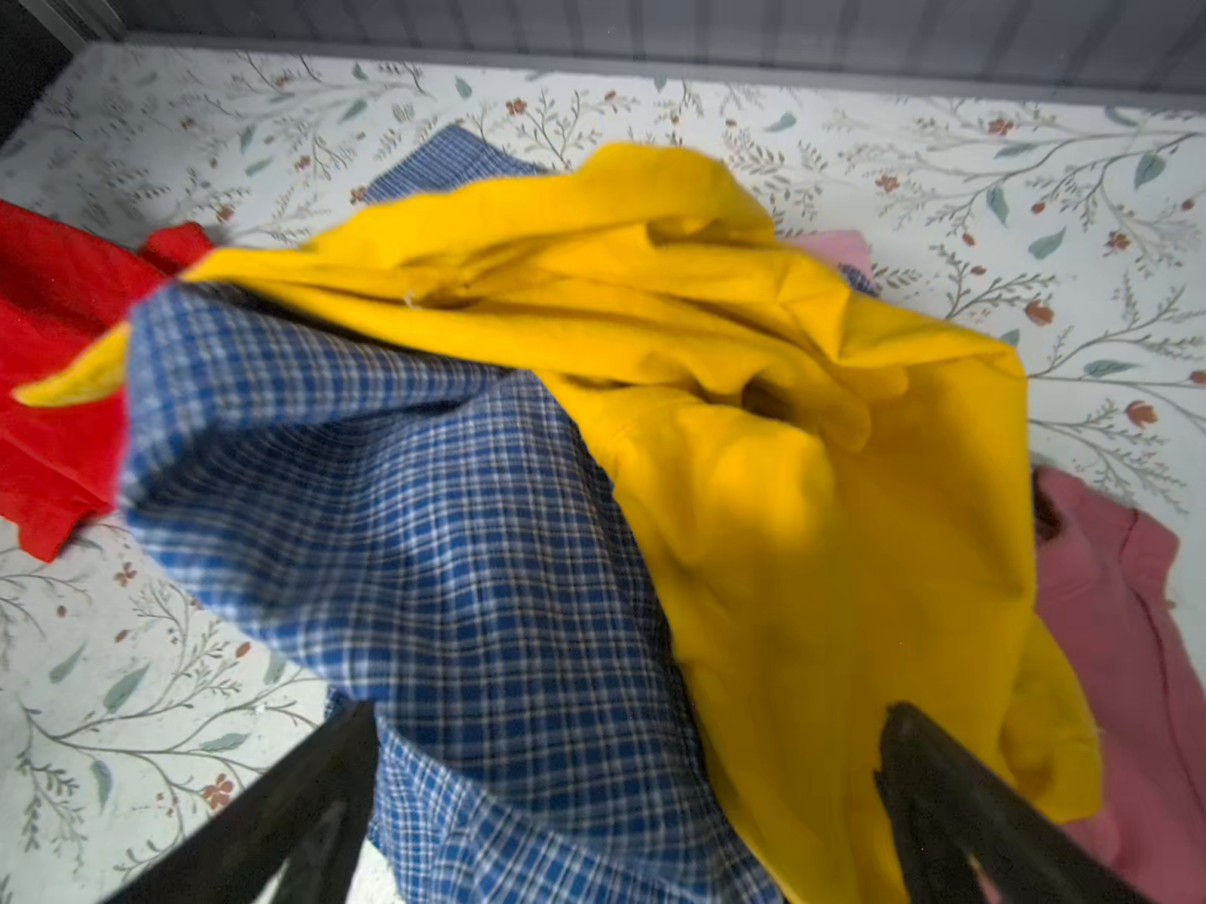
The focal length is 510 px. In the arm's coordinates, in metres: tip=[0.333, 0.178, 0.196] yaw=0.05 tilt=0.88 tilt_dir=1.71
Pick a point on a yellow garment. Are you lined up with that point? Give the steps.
Yellow garment: at (756, 471)
Spot straight below the gripper: (640, 717)
Gap right in the image ~ 0.031 m
Gap up in the image ~ 0.052 m
Image right, in the arm's axes = (cos(yaw), sin(yaw)) = (cos(0.05), sin(0.05)) = (0.999, 0.050)
Image up, in the arm's axes = (-sin(yaw), cos(yaw)) = (-0.050, 0.999)
Move = gap right * image right + gap up * image up = 0.031 * (0.999, 0.050) + 0.052 * (-0.050, 0.999) = (0.028, 0.053) m
New position = tip + move = (0.333, 0.178) + (0.028, 0.053) = (0.361, 0.231) m
Length of the move = sqrt(0.028**2 + 0.053**2) = 0.060 m
Lined up (within 0.02 m)? 0.060 >= 0.02, so no
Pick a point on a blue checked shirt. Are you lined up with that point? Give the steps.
Blue checked shirt: at (442, 546)
Spot straight below the gripper: (640, 717)
Gap right in the image ~ -0.049 m
Gap up in the image ~ 0.038 m
Image right, in the arm's axes = (cos(yaw), sin(yaw)) = (cos(0.05), sin(0.05)) = (0.999, 0.050)
Image up, in the arm's axes = (-sin(yaw), cos(yaw)) = (-0.050, 0.999)
Move = gap right * image right + gap up * image up = -0.049 * (0.999, 0.050) + 0.038 * (-0.050, 0.999) = (-0.051, 0.036) m
New position = tip + move = (0.333, 0.178) + (-0.051, 0.036) = (0.282, 0.214) m
Length of the move = sqrt((-0.051)**2 + 0.036**2) = 0.062 m
Lined up (within 0.02 m)? 0.062 >= 0.02, so no
